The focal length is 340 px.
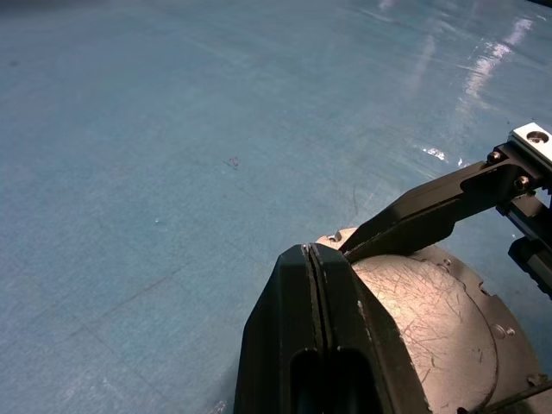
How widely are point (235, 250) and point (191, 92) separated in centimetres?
14.8

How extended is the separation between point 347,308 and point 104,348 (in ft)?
0.356

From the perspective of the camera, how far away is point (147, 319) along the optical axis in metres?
0.142

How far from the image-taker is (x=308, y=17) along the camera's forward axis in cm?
39.7

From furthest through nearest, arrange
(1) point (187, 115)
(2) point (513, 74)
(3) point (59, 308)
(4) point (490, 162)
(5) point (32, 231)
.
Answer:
(2) point (513, 74), (1) point (187, 115), (5) point (32, 231), (3) point (59, 308), (4) point (490, 162)

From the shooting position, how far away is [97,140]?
20.8 centimetres

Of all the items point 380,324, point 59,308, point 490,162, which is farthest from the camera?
point 59,308

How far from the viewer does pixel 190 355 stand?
0.135m

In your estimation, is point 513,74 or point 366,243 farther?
point 513,74

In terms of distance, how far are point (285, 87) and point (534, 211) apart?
21.2cm

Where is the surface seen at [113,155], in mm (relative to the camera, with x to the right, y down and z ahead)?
(-98, -32, 202)

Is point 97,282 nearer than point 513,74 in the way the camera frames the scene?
Yes

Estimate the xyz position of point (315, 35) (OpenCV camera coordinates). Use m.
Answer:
(0.043, -0.191, 0.368)

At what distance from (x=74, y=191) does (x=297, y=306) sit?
0.161 metres

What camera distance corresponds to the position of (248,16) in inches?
14.73

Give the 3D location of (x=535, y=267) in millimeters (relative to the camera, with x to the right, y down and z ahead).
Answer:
(95, 21, 123)

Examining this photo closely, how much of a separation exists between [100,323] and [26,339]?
0.026m

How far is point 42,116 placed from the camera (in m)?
0.216

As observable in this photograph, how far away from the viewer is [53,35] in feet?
0.937

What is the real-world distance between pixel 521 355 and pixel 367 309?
0.263 ft

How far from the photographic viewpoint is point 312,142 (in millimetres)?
241

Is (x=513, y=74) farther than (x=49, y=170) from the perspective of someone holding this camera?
Yes

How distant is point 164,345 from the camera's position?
0.445ft
